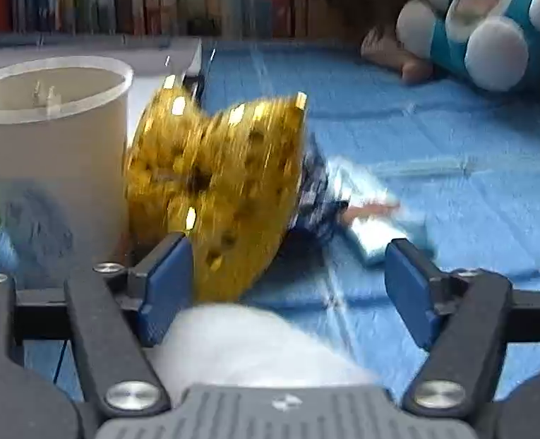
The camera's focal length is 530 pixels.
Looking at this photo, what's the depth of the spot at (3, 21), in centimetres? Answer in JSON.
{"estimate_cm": 56.4}
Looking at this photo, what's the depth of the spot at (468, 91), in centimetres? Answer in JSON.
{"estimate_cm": 44.7}
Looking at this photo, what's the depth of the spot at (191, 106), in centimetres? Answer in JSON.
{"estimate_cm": 24.0}
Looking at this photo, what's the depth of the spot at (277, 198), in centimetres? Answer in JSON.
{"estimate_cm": 18.8}
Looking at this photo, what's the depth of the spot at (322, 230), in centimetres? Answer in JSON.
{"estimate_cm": 24.2}
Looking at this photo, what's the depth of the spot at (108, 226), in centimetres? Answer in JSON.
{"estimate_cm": 21.1}
